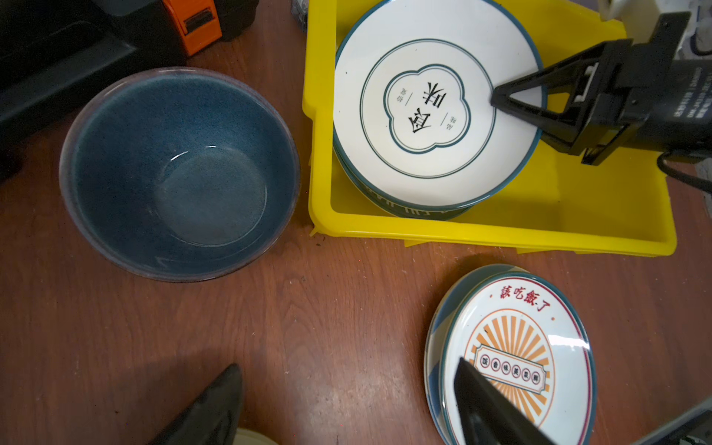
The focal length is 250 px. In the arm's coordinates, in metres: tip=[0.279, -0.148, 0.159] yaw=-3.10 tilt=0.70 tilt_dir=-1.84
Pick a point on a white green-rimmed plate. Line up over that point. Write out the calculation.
White green-rimmed plate: pixel (426, 144)
Spot straight below the gripper: (306, 321)
Gap right in the picture: about 0.108 m
Gap up in the picture: about 0.160 m
Picture right, in the arm's axes = (cos(yaw), sin(yaw)) = (cos(-3.10), sin(-3.10)) = (-0.999, -0.042)
Picture up, in the arm's axes = (-sin(yaw), cos(yaw)) = (0.042, -0.999)
Move = gap right * picture right + gap up * picture up = 0.108 * (-0.999, -0.042) + 0.160 * (0.042, -0.999) = (-0.101, -0.164) m
New position = tip + move = (0.279, -0.148) + (-0.101, -0.164) = (0.178, -0.312) m
Length of the move = sqrt((-0.101)^2 + (-0.164)^2) = 0.193 m
Lined up to begin with (within 0.02 m)? 0.193 >= 0.02, so no
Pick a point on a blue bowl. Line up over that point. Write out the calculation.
Blue bowl: pixel (179, 161)
Spot straight below the gripper: (306, 321)
Gap right in the picture: about -0.115 m
Gap up in the picture: about 0.130 m
Picture right, in the arm's axes = (cos(yaw), sin(yaw)) = (cos(-3.10), sin(-3.10)) = (-0.999, -0.042)
Picture up, in the arm's axes = (-sin(yaw), cos(yaw)) = (0.042, -0.999)
Move = gap right * picture right + gap up * picture up = -0.115 * (-0.999, -0.042) + 0.130 * (0.042, -0.999) = (0.120, -0.125) m
New position = tip + move = (0.279, -0.148) + (0.120, -0.125) = (0.399, -0.273) m
Length of the move = sqrt(0.120^2 + (-0.125)^2) = 0.173 m
Lined up to begin with (within 0.02 m)? 0.173 >= 0.02, so no
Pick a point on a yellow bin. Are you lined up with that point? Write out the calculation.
Yellow bin: pixel (569, 206)
Spot straight below the gripper: (306, 321)
Gap right in the picture: about 0.346 m
Gap up in the picture: about 0.128 m
Picture right, in the arm's axes = (cos(yaw), sin(yaw)) = (cos(-3.10), sin(-3.10)) = (-0.999, -0.042)
Picture up, in the arm's axes = (-sin(yaw), cos(yaw)) = (0.042, -0.999)
Move = gap right * picture right + gap up * picture up = 0.346 * (-0.999, -0.042) + 0.128 * (0.042, -0.999) = (-0.340, -0.142) m
New position = tip + move = (0.279, -0.148) + (-0.340, -0.142) = (-0.061, -0.290) m
Length of the move = sqrt((-0.340)^2 + (-0.142)^2) = 0.368 m
Lined up (within 0.02 m)? 0.368 >= 0.02, so no
